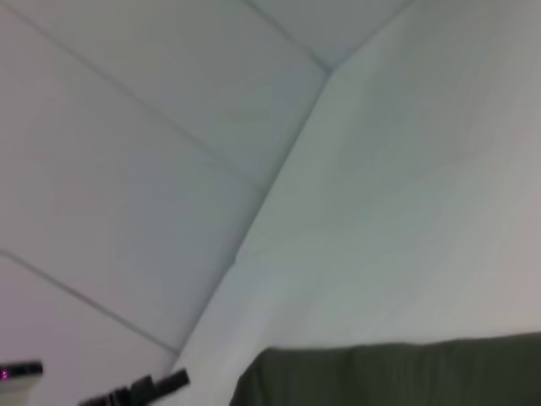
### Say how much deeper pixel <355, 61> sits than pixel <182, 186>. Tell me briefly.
Pixel <355, 61> is 16.2 centimeters farther back.

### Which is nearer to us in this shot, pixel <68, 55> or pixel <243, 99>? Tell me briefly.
Pixel <68, 55> is the nearer one.

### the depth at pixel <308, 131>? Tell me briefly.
About 117.0 centimeters.

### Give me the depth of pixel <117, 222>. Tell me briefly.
Depth: 94.8 centimeters.

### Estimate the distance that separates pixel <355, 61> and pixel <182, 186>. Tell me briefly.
Looks like 50.5 centimeters.

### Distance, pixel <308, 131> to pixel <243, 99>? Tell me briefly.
It's about 16.7 centimeters.

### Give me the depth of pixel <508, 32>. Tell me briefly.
Around 61.3 centimeters.

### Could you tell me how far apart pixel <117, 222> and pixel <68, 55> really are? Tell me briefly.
Straight line: 33.3 centimeters.

